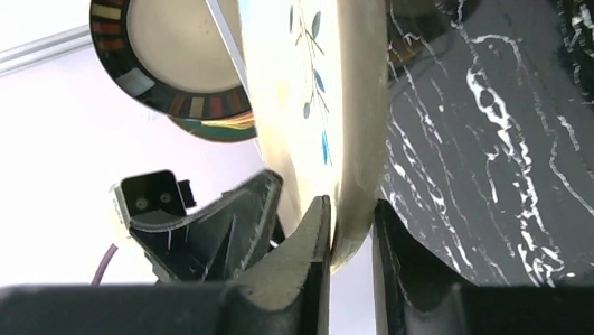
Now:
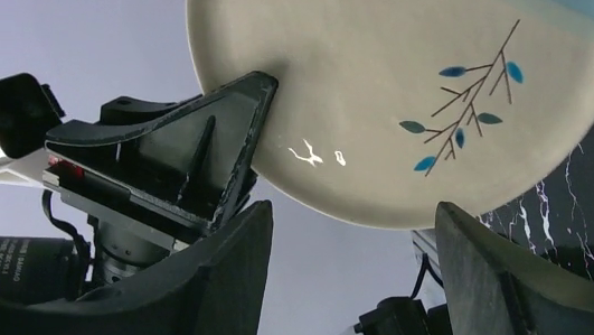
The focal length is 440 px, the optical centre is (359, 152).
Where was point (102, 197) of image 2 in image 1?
moved
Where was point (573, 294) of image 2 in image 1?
on the gripper
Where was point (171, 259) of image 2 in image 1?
on the gripper
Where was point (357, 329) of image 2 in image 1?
out of view
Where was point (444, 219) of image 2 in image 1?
on the gripper
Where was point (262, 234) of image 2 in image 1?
on the gripper
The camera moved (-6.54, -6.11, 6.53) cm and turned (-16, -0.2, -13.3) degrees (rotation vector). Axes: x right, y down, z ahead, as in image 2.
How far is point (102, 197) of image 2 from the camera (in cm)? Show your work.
In image 1: it moved, so can't triangulate
Estimated depth ≈ 23.0 cm
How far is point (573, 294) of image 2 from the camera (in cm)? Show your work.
In image 1: it moves with the camera, so can't triangulate
Estimated depth ≈ 7.1 cm
